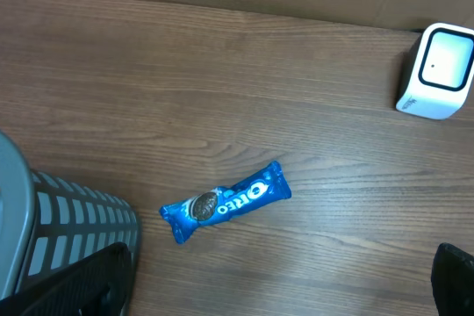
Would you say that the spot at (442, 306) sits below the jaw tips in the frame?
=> Yes.
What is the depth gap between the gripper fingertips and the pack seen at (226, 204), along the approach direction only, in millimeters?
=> 280 millimeters.
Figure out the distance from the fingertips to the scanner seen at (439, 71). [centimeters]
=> 44.0 centimeters.
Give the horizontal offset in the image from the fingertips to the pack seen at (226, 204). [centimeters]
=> Left 7.8 centimeters.
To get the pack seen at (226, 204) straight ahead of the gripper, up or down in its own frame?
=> Down.
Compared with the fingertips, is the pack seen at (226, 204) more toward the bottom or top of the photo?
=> Top.
